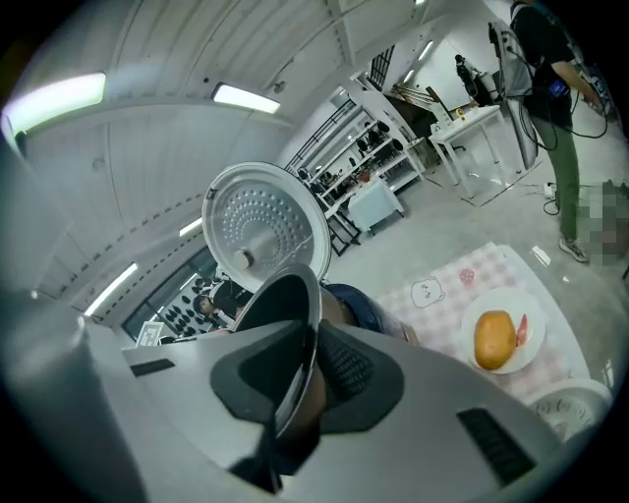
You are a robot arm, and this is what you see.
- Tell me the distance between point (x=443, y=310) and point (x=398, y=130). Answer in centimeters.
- Around 318.8 centimeters
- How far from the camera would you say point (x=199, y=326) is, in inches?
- Around 119.2 inches
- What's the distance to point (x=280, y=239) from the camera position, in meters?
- Around 0.261 meters
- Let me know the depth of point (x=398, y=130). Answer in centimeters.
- Around 205.2 centimeters
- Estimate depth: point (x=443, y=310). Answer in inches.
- Around 9.6 inches
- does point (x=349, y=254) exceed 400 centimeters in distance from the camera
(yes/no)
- No
